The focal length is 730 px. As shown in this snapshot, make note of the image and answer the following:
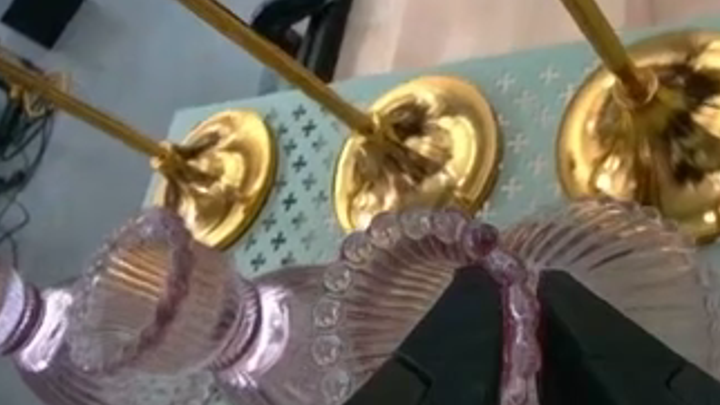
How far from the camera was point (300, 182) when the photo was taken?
284mm

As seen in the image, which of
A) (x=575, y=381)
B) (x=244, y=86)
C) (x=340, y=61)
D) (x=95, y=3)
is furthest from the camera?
(x=95, y=3)

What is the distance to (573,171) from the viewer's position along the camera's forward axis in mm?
202

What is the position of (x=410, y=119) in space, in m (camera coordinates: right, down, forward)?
(0.017, -0.028, 0.240)

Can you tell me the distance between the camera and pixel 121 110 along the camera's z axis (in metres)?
2.535

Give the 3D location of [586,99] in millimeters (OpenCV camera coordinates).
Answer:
(67, -30, 206)

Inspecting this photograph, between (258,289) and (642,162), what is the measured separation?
0.105m

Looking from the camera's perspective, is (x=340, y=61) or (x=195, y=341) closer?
(x=195, y=341)

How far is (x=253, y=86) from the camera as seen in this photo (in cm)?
213.9

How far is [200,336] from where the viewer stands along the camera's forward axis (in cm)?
17.1

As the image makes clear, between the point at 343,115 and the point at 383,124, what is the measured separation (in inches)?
0.71

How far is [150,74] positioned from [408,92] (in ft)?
7.878

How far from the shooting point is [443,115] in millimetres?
237

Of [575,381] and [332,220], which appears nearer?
[575,381]

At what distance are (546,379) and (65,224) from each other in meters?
2.509

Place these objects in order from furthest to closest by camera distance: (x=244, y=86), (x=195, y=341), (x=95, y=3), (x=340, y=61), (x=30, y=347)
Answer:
(x=95, y=3) > (x=244, y=86) > (x=340, y=61) > (x=30, y=347) > (x=195, y=341)

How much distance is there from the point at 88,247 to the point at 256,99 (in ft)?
6.948

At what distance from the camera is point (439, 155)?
9.10 inches

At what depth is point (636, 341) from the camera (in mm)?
77

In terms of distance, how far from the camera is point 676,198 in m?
0.178

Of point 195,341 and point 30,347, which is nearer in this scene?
point 195,341

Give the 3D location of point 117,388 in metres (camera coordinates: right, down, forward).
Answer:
(-0.081, 0.063, 0.260)

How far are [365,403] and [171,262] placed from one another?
4.28 inches
